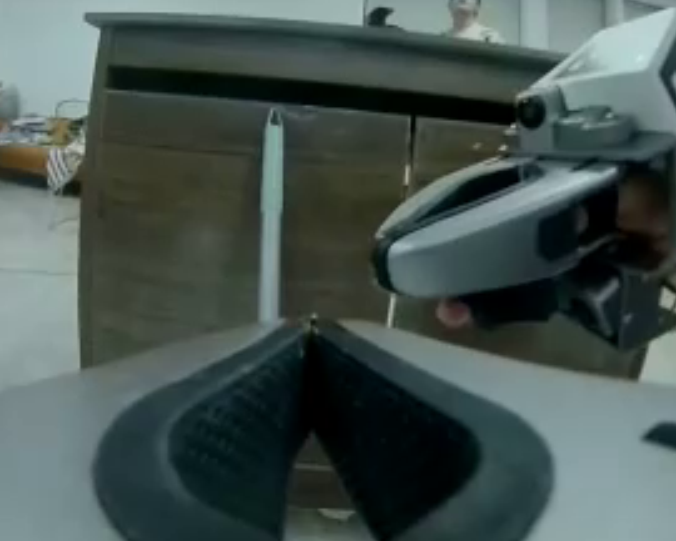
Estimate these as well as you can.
Q1. Distance from camera to the spot at pixel column 496, row 21: does it exceed 2 meters? Yes or no?
A1. yes

Q2. Depth-wise, which is further back, the spot at pixel column 459, row 269 or the spot at pixel column 93, row 321?
A2. the spot at pixel column 93, row 321

Q3. So how far is the spot at pixel column 93, row 321 from the spot at pixel column 657, row 46? Round it.
A3. 0.61 meters

Q4. Would the spot at pixel column 186, row 31 be farther from the viewpoint than the spot at pixel column 657, row 46? Yes or no?
A4. yes

Q5. Which is further off, the spot at pixel column 239, row 214 or the spot at pixel column 66, row 351?
A5. the spot at pixel column 66, row 351

Q6. Kindly provide the distance between the spot at pixel column 66, row 351 and the spot at pixel column 459, row 269. Round it.
A6. 1.20 meters

Q7. The spot at pixel column 186, row 31 from the spot at pixel column 239, row 214, distance? Round it.
A7. 0.23 meters

